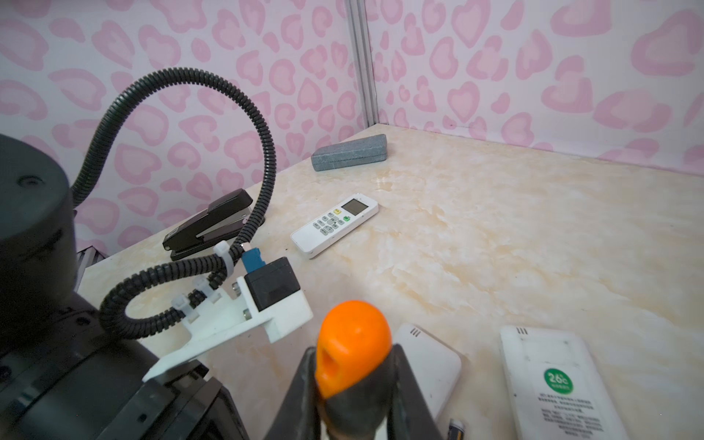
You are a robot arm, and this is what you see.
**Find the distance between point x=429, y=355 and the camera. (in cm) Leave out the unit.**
20.5

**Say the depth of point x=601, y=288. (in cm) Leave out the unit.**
21.8

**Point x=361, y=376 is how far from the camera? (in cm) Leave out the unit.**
6.8

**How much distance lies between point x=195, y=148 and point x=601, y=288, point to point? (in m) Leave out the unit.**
0.680

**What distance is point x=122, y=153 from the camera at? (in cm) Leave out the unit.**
47.4

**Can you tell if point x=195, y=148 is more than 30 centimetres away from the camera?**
Yep.

